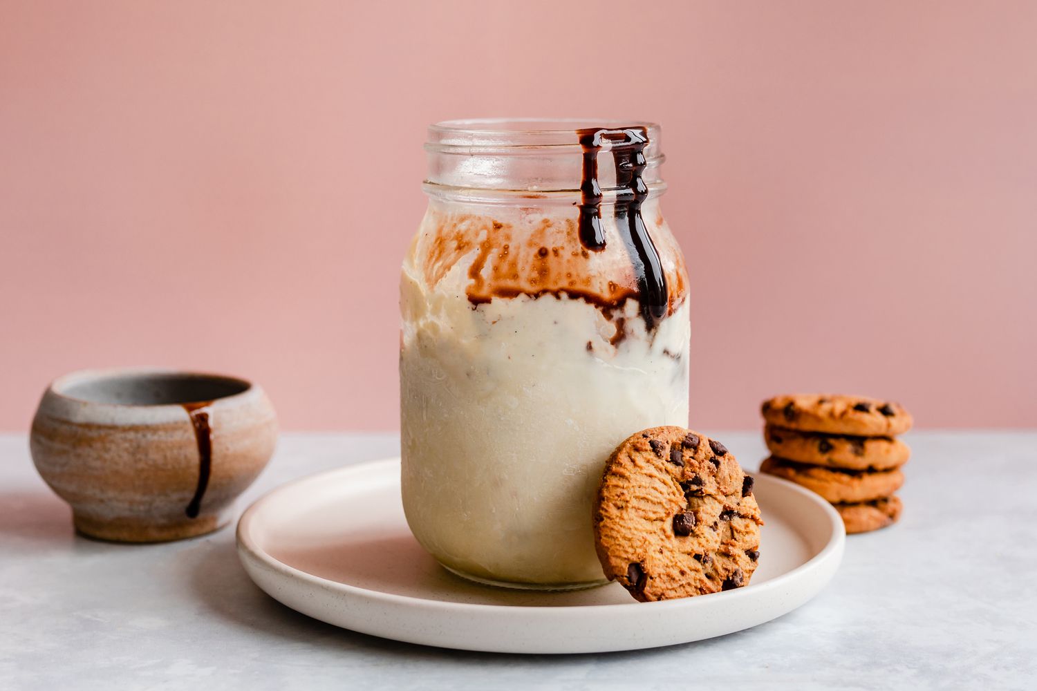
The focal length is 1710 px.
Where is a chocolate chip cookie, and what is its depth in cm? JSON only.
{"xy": [676, 516], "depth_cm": 46.2}
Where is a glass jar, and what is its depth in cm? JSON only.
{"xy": [533, 340], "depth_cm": 46.3}
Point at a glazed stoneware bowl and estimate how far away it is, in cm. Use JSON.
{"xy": [151, 450], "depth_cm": 52.8}
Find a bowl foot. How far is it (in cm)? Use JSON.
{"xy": [148, 525], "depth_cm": 54.3}
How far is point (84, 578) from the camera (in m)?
0.513
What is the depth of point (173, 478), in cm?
53.3
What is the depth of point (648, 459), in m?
0.464
